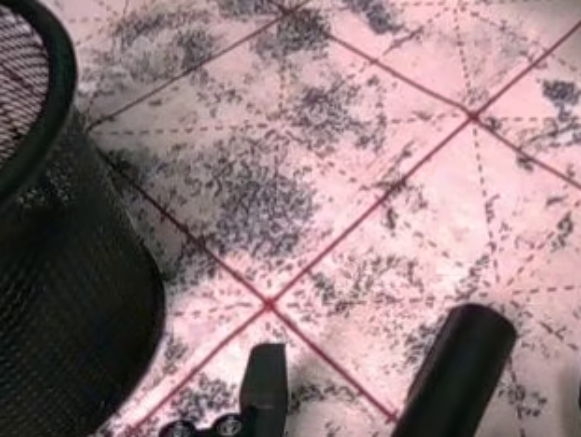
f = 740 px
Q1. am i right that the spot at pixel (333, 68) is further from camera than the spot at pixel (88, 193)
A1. Yes

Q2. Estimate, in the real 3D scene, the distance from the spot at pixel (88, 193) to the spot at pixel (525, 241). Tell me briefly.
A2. Straight line: 13 cm.

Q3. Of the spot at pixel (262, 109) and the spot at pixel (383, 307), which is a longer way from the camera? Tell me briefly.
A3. The spot at pixel (262, 109), I'd say.

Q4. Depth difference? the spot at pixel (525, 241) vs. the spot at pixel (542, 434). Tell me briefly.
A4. 3 cm behind.

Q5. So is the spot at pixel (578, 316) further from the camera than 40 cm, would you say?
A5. No

